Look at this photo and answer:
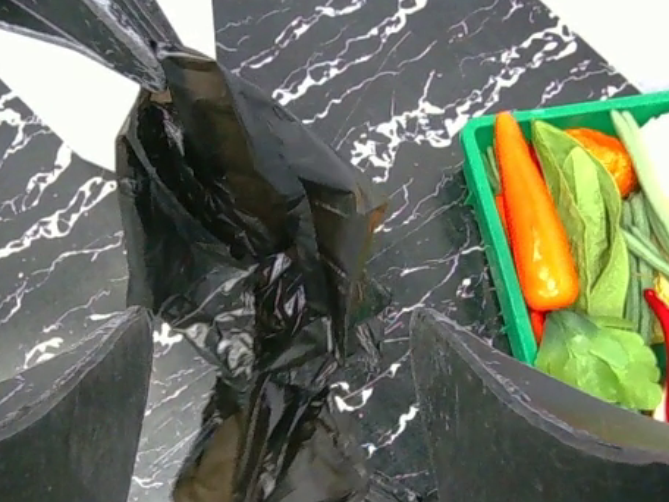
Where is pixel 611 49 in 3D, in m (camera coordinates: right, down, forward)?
(0.289, -0.211, 0.620)

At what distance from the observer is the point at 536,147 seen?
52.0 centimetres

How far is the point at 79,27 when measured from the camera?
14.4 cm

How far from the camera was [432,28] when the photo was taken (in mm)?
637

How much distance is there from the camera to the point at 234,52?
61.8 centimetres

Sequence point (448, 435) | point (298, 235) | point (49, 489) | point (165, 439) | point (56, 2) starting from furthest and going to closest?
point (165, 439) → point (298, 235) → point (56, 2) → point (448, 435) → point (49, 489)

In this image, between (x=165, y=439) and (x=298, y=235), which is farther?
(x=165, y=439)

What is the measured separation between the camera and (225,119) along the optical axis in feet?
0.539

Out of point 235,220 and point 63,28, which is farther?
point 235,220

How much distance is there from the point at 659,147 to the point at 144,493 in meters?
0.537

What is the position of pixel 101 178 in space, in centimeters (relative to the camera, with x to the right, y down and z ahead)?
(-23.5, -7.3, 56.3)

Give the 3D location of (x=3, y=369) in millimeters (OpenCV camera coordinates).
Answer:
(-300, 108, 497)

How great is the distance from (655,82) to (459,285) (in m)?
0.296

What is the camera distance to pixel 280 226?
0.193 metres

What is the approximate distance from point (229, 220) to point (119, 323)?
0.245 feet

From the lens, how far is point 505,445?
90mm

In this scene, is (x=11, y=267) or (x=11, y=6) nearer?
(x=11, y=6)

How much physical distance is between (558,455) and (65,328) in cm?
52.0

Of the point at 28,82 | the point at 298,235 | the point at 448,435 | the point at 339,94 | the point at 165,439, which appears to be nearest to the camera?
the point at 448,435

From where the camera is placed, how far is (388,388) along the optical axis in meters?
0.507

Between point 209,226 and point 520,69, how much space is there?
520mm

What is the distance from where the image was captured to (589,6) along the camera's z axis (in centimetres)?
61.2

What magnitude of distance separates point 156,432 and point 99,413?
1.376 feet
